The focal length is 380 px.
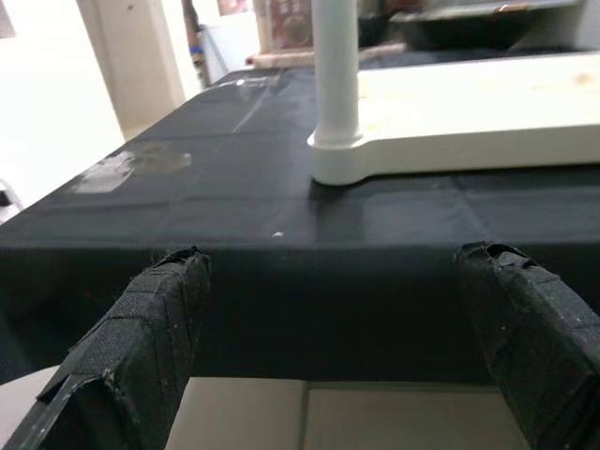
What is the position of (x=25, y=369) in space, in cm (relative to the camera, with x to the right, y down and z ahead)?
(-22.5, 12.3, 31.3)

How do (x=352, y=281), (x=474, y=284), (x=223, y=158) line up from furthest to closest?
(x=223, y=158), (x=352, y=281), (x=474, y=284)

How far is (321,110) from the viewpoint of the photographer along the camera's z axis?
13.30 inches

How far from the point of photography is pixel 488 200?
0.30 m

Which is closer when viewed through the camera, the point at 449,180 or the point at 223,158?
the point at 449,180

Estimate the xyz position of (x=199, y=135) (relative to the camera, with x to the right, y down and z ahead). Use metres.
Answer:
(-0.153, -0.128, 0.577)

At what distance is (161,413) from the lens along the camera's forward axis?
72 mm

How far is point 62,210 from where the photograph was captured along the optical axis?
0.37m

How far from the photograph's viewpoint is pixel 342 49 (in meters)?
0.31

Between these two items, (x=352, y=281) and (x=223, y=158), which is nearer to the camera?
(x=352, y=281)

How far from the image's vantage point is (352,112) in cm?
33.4

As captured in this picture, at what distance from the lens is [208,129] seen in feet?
1.97

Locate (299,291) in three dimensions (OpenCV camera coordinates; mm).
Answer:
(-1, 49, 263)

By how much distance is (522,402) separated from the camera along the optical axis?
76mm

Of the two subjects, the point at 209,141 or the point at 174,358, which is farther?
the point at 209,141

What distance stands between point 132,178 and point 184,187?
8.1cm

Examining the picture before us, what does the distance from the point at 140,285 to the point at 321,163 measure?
27.5 cm

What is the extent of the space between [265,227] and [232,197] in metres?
0.08

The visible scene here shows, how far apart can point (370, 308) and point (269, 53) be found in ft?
3.87

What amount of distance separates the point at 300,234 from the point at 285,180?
11.2 centimetres

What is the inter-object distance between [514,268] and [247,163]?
0.39 m

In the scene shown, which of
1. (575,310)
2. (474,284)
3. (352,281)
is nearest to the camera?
(575,310)

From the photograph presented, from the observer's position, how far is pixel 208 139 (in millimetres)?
552
